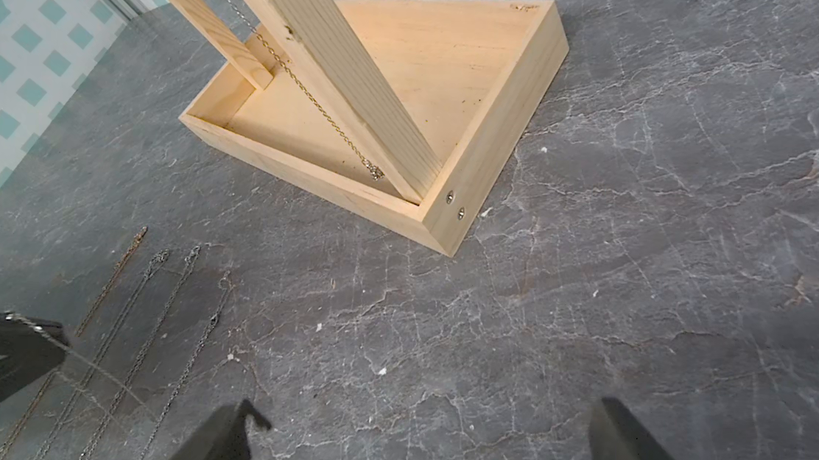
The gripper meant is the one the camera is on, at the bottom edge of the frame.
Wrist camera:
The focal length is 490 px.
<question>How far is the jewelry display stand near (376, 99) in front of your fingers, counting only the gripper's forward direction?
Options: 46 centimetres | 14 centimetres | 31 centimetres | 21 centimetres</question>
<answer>14 centimetres</answer>
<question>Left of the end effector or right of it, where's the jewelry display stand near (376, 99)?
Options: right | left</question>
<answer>left</answer>
